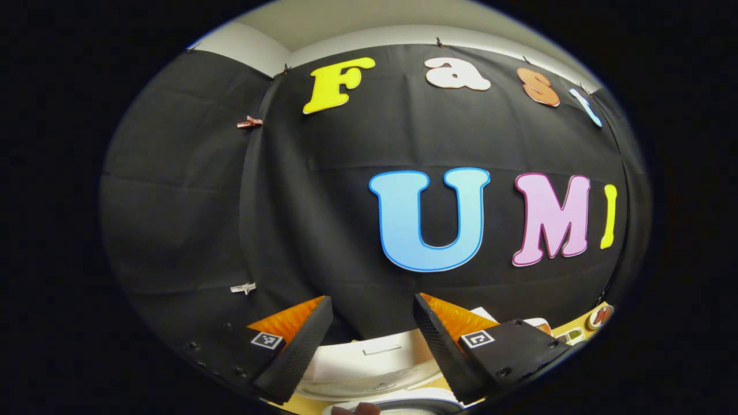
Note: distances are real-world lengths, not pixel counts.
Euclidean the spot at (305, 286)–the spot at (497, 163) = 732 millimeters
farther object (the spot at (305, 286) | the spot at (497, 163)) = the spot at (305, 286)
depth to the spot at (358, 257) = 503 millimeters
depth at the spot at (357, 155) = 517 millimeters
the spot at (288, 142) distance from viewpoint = 589 millimeters
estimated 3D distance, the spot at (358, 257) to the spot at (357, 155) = 336 millimeters
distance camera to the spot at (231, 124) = 513 millimeters
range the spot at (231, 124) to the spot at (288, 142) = 296 millimeters
